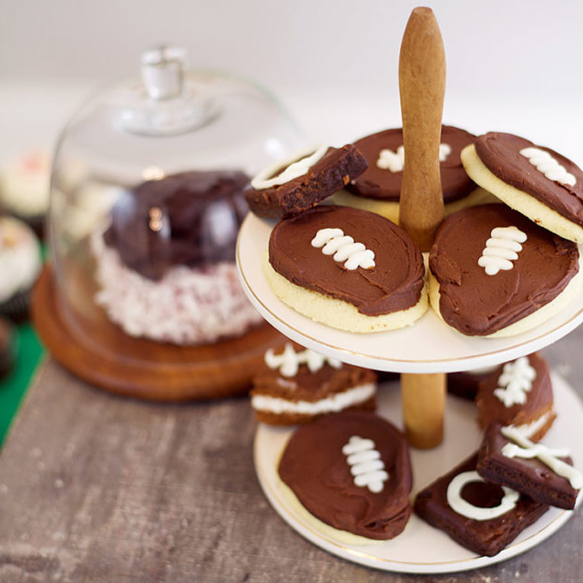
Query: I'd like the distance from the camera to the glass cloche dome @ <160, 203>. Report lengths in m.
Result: It's roughly 0.985 m from the lens.
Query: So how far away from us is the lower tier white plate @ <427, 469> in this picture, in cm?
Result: I'd estimate 86.5 cm.
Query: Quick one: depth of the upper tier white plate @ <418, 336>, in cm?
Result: Its depth is about 73.4 cm.
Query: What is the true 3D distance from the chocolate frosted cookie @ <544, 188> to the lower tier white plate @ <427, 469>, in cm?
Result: They're about 23.1 cm apart.
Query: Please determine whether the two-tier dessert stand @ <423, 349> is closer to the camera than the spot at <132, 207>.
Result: Yes.
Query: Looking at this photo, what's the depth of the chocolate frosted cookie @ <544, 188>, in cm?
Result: About 73.7 cm from the camera.
